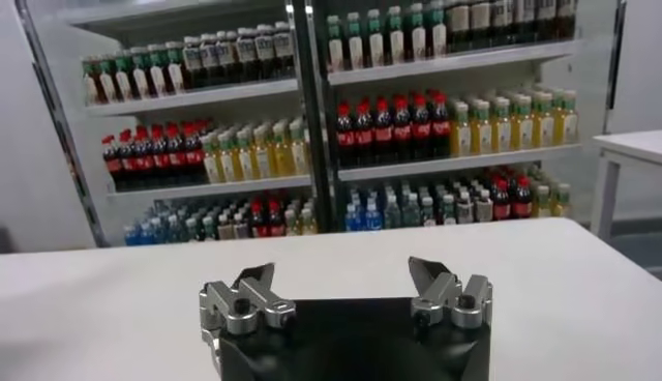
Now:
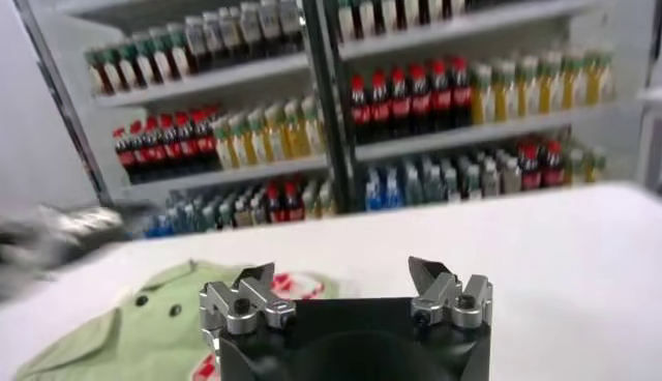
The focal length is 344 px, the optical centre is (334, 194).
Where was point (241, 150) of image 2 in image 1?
[228, 165]
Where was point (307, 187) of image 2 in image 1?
[290, 205]
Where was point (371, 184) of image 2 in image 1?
[352, 205]
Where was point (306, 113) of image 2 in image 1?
[293, 133]
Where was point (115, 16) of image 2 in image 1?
[115, 28]
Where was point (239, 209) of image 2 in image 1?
[222, 222]
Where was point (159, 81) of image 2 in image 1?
[153, 94]
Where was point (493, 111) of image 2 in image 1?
[469, 143]
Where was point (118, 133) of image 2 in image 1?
[107, 140]
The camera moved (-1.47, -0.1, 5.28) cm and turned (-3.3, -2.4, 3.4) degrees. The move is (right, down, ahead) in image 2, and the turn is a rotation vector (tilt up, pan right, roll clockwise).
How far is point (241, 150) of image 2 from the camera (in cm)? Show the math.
Same point in image 1: (228, 165)
Lens distortion: small
Corrected for the turn = (228, 165) rotated by (3.3, 2.4, -3.4) degrees = (241, 151)
Shift in y = 151 - 150 = 1 px, too small to triangulate
Estimated depth ~ 137.7 cm
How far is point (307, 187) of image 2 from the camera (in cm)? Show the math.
Same point in image 1: (290, 205)
Lens distortion: small
Corrected for the turn = (290, 205) rotated by (3.3, 2.4, -3.4) degrees = (305, 187)
Shift in x = 305 - 307 = -2 px, too small to triangulate
Estimated depth ~ 148.7 cm
